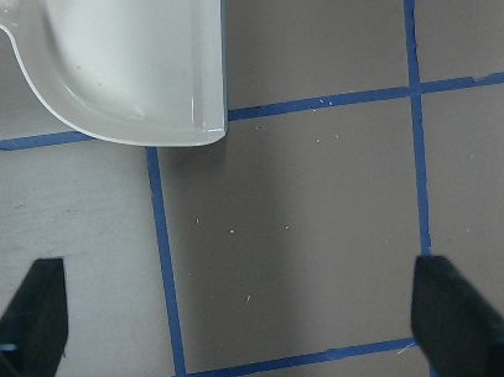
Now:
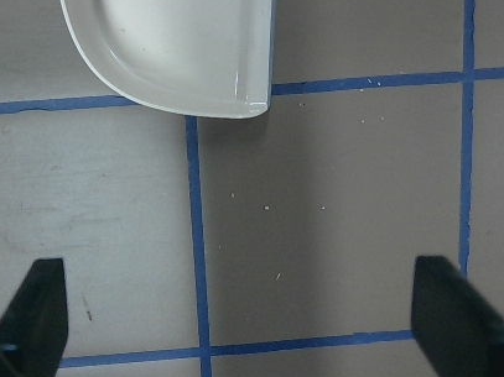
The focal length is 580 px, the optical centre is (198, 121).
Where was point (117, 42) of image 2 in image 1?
[73, 79]
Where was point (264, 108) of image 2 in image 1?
[222, 134]
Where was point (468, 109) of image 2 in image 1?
[418, 122]
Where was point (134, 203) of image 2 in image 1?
[100, 236]
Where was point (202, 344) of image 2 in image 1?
[178, 372]
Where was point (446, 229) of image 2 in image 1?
[407, 239]
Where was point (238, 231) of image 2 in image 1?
[205, 257]
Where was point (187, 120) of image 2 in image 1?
[148, 151]
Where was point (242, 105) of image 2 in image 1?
[200, 133]
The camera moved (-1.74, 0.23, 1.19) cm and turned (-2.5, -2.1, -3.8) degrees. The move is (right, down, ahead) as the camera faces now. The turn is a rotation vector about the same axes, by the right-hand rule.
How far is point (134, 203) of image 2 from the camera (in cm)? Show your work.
Same point in image 1: (100, 236)
Lens distortion: small
Corrected for the turn = (100, 236) rotated by (2.5, 2.1, 3.8) degrees = (116, 203)
Shift in x = 116 - 134 = -18 px
Pixels from centre = 116 - 198 = -82 px
Depth = (focal length * move right - pixels from centre * move ahead) / shift = (580 * (-1.74) - (-82) * 1.19) / (-18) = (-1009.2 - (-97.58)) / (-18) = -911.62 / (-18) = 50.6 cm
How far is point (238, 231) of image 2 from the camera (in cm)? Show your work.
Same point in image 1: (205, 257)
Lens distortion: small
Corrected for the turn = (205, 257) rotated by (2.5, 2.1, 3.8) degrees = (218, 232)
Shift in x = 218 - 238 = -20 px
Pixels from centre = 218 - 198 = 20 px
Depth = (focal length * move right - pixels from centre * move ahead) / shift = (580 * (-1.74) - 20 * 1.19) / (-20) = (-1009.2 - 23.8) / (-20) = -1033 / (-20) = 51.6 cm
